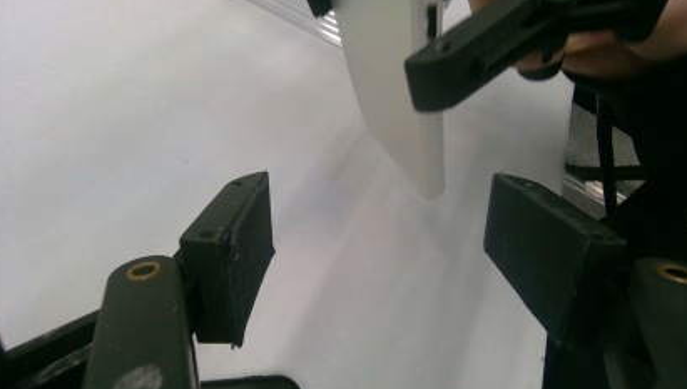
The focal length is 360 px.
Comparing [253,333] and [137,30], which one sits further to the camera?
[137,30]

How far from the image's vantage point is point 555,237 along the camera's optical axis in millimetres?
80

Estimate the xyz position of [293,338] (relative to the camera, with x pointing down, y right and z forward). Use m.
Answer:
(0.075, -0.026, 0.188)

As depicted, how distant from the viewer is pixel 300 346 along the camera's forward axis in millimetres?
186

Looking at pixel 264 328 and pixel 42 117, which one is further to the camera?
pixel 42 117

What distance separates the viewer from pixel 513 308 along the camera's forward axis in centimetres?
23.0

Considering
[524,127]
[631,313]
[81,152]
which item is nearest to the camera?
[631,313]

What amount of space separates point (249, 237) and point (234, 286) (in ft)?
0.043

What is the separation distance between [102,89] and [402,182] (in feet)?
0.687

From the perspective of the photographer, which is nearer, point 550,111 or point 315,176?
point 315,176

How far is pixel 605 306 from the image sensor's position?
73mm

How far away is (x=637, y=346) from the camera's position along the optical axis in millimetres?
64

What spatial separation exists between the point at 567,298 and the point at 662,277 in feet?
0.054

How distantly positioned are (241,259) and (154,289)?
0.019 metres

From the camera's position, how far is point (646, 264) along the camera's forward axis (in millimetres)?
69

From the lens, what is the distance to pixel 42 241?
0.181 m

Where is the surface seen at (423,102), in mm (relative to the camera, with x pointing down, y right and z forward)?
(-29, 26, 116)

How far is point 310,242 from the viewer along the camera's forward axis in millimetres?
217

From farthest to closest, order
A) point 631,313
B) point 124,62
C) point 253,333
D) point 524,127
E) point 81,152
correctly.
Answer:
1. point 524,127
2. point 124,62
3. point 81,152
4. point 253,333
5. point 631,313

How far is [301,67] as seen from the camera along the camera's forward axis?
0.292 metres

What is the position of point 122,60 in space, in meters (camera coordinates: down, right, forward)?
(-0.093, -0.154, 0.251)

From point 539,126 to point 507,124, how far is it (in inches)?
1.40

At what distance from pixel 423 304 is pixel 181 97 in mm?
209
